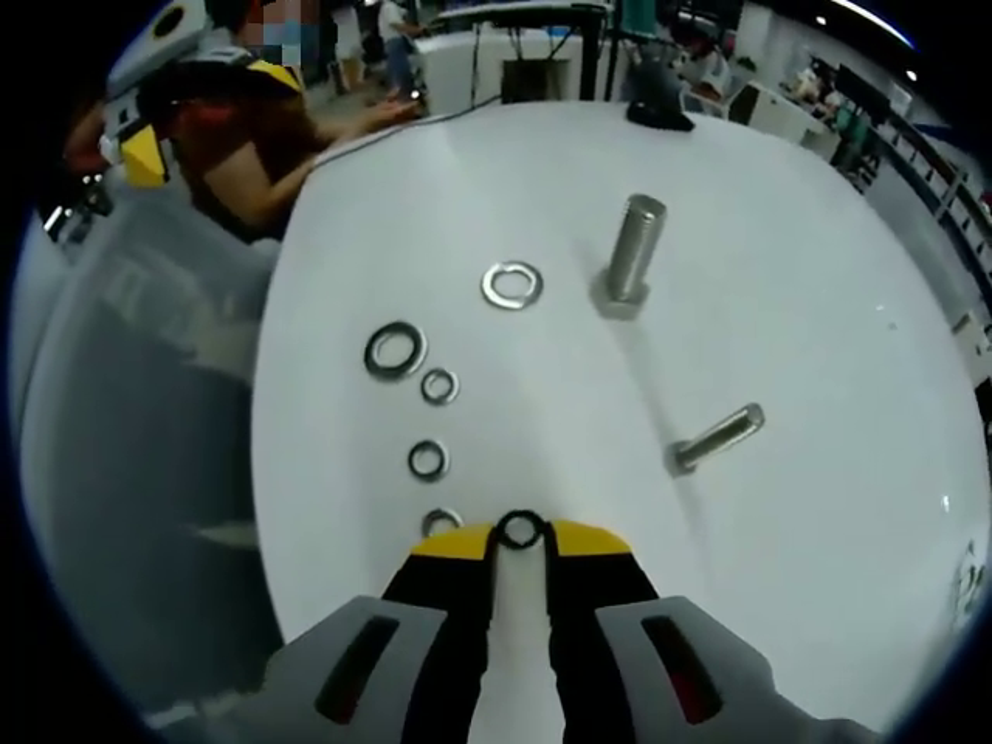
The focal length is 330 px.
**How far does the small washer seen at column 507, row 267 lie from the point of view of this shot (inches)? A rough figure will do. Number only.**
8

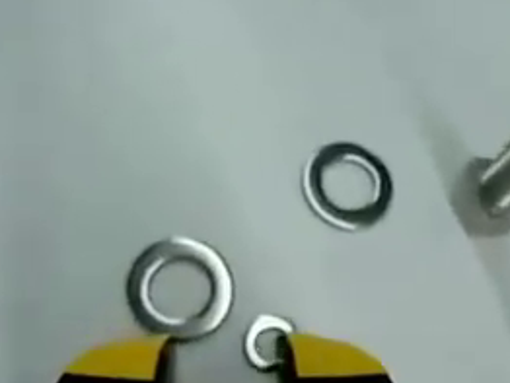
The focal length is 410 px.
**How far does the small washer seen at column 176, row 249 lie from the point of view of this shot (inches)? A rough figure will do. Number only.**
6

